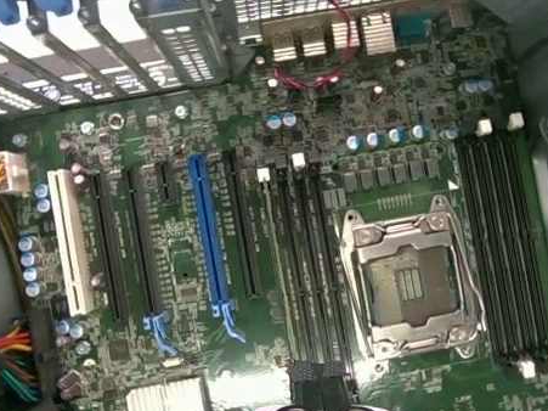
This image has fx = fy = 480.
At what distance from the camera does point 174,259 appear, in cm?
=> 30.0
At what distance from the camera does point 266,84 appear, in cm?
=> 30.1
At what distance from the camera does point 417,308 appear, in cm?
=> 29.6
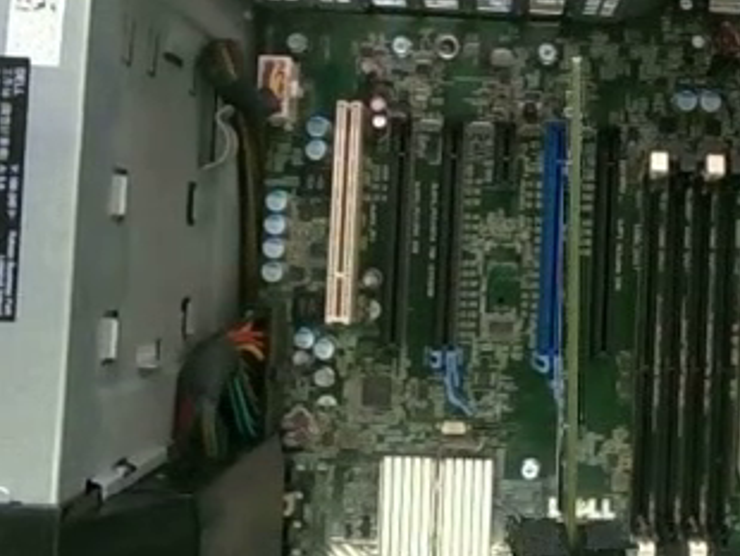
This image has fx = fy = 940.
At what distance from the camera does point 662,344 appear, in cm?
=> 36.1
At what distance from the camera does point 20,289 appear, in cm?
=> 24.3
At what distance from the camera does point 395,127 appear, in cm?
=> 36.8
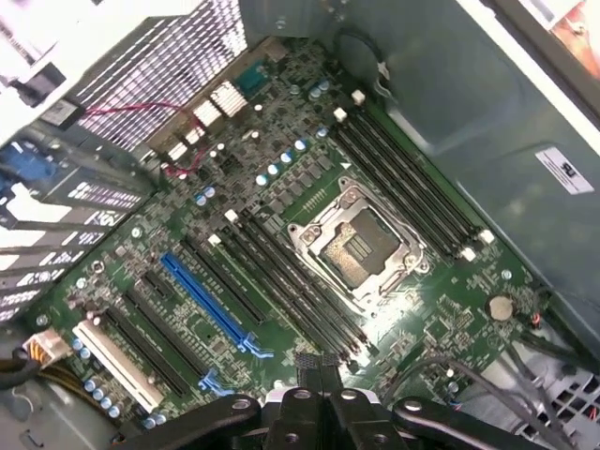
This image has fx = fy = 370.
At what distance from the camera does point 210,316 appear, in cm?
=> 29.5
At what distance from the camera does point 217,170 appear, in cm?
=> 29.8
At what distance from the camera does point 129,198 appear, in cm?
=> 26.8
